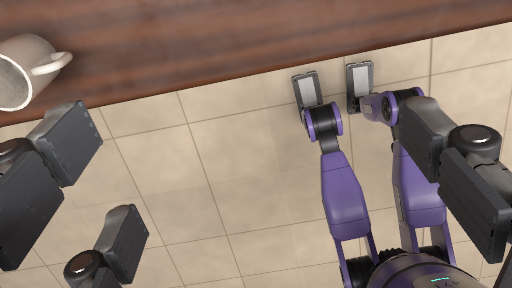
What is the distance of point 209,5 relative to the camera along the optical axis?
515 millimetres

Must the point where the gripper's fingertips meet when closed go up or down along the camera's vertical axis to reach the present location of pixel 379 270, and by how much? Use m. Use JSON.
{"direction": "down", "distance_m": 0.270}

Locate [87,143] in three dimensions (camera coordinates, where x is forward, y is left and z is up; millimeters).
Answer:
(142, 65, 0)

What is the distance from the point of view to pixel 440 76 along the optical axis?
141.3 cm

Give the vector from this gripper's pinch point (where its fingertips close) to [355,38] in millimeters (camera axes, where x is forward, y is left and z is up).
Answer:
(390, -147, 159)

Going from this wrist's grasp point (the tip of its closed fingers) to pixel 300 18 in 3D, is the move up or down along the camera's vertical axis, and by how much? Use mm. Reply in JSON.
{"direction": "up", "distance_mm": 183}

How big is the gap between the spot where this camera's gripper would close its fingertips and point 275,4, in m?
0.414

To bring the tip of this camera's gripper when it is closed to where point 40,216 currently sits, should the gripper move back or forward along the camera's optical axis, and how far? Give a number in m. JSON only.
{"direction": "back", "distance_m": 0.044}

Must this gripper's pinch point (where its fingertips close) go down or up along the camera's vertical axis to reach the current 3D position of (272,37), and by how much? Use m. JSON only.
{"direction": "up", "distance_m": 0.159}

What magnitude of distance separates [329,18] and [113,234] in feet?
1.515

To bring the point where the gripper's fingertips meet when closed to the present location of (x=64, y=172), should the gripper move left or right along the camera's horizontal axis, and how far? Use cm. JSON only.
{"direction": "left", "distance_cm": 6.5}

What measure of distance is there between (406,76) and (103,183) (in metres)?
1.343

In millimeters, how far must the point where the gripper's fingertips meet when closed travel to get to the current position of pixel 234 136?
1381

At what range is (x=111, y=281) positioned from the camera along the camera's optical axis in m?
0.142

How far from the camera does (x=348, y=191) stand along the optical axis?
3.017ft

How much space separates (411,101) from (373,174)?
5.210 ft

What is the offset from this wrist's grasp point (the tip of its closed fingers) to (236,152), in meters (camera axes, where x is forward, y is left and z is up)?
(1.419, 0.082, -0.032)

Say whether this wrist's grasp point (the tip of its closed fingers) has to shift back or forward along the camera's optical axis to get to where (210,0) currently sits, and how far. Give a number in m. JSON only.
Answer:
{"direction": "forward", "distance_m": 0.357}

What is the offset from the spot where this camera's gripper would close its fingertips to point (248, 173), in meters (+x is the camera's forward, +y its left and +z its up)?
(1.479, 0.033, -0.126)

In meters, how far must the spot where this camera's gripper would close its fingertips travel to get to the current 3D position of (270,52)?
0.422
